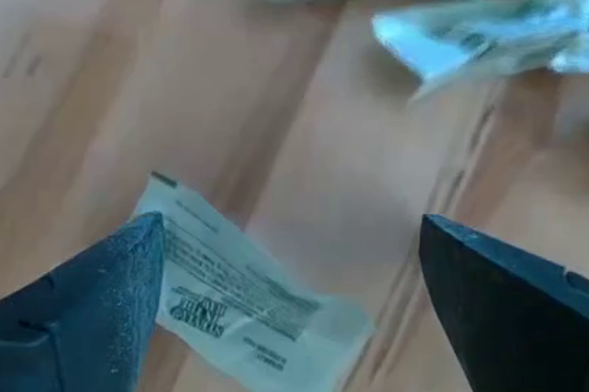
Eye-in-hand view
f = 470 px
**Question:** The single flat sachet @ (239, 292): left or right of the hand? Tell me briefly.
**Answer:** Relative to my fingers, the single flat sachet @ (239, 292) is on my left.

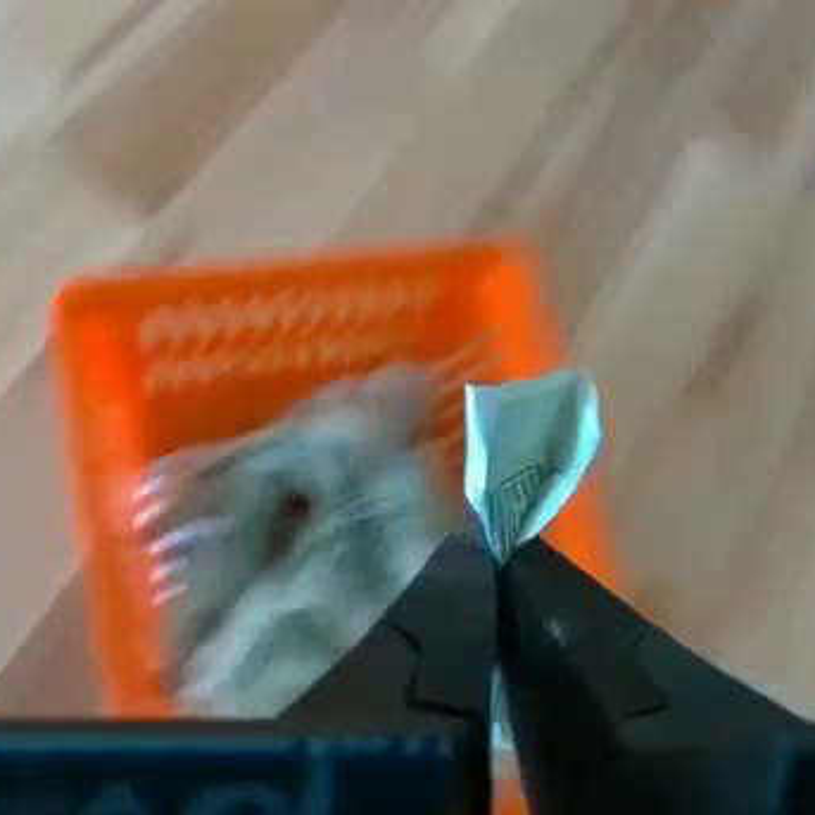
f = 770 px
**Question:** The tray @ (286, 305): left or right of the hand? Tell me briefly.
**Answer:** Relative to my fingers, the tray @ (286, 305) is on my left.

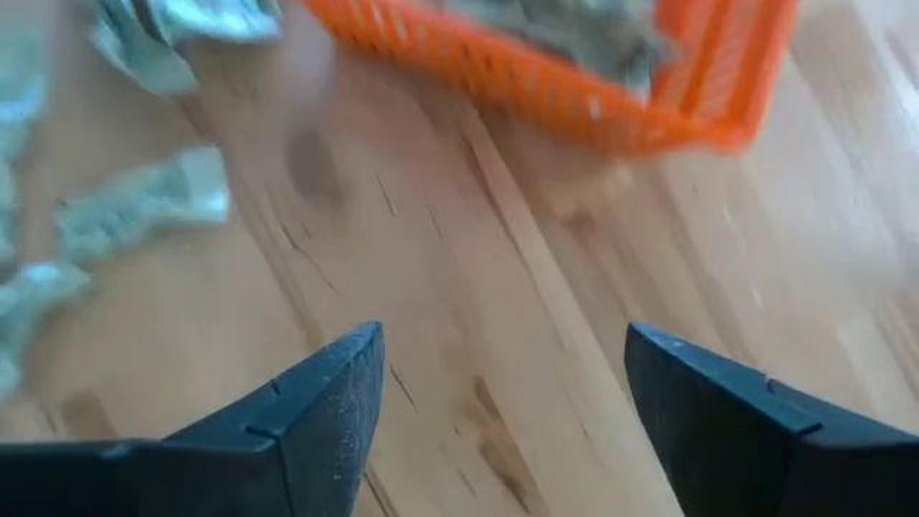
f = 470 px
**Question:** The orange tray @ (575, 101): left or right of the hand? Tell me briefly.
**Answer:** Relative to my fingers, the orange tray @ (575, 101) is on my right.

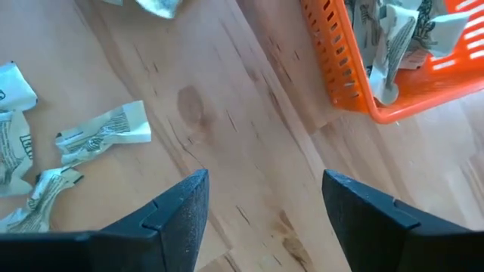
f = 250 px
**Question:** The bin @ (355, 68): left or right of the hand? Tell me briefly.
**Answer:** Relative to my fingers, the bin @ (355, 68) is on my right.

